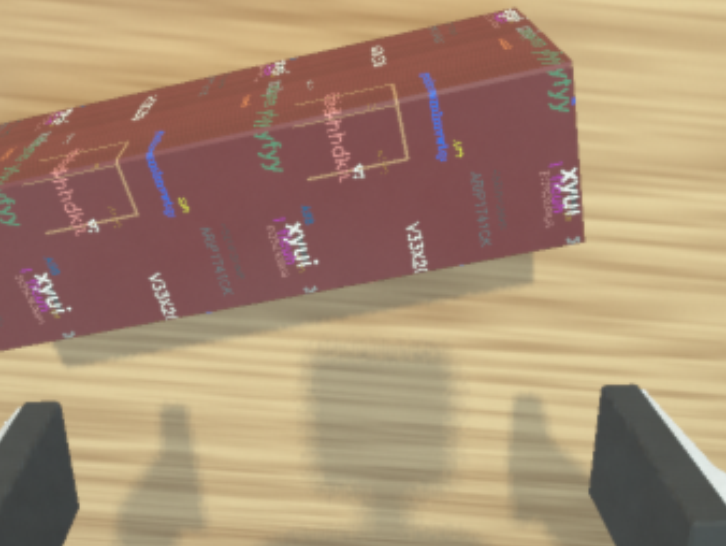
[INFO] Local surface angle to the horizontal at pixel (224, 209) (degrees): 0
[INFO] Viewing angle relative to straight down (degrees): 33
